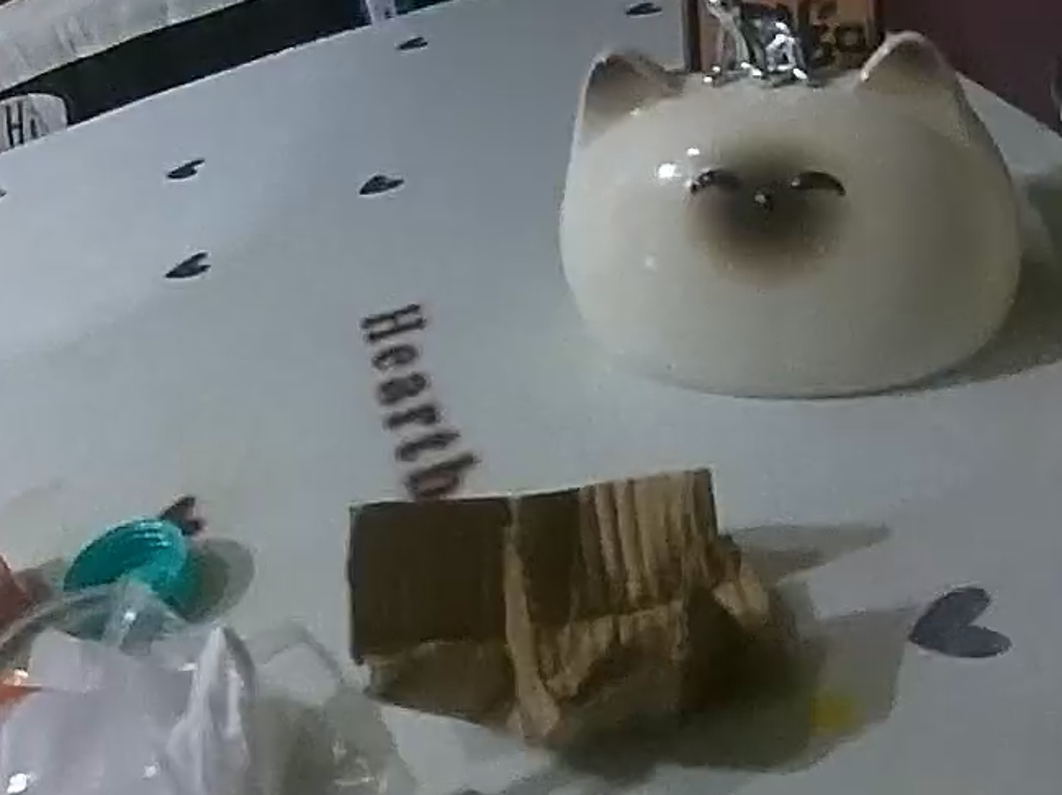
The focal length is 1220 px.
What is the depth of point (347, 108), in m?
0.768
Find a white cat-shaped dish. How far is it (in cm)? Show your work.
Pixel: (776, 241)
Endpoints: (781, 84), (802, 394)
Span in pixels = √((802 − 781)² + (394 − 84)²) = 311 px
True span ≈ 10.9 cm
Distance from the camera = focal length × true span ÷ span in pixels = 1220 × 10.9 ÷ 311 = 42.8 cm
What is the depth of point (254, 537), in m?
0.437
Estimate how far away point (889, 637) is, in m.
0.338
